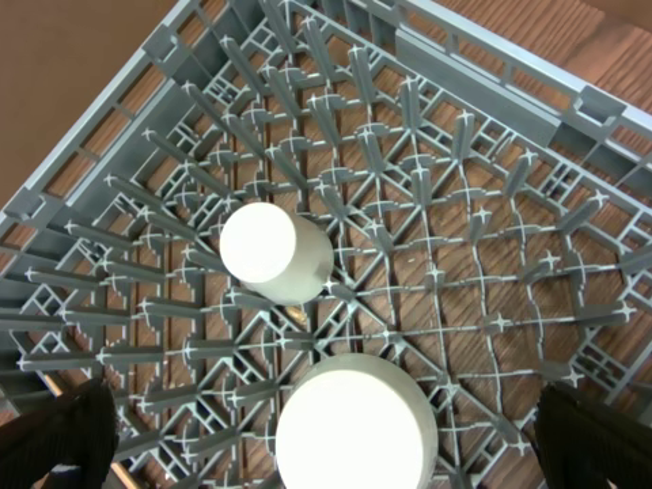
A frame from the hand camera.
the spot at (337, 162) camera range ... 42.4 cm
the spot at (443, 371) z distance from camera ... 36.0 cm
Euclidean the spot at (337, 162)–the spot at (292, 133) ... 5.4 cm
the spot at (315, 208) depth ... 42.4 cm
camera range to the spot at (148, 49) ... 38.8 cm
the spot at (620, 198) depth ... 35.6 cm
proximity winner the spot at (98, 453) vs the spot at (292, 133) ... the spot at (98, 453)
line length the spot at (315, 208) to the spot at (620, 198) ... 25.8 cm
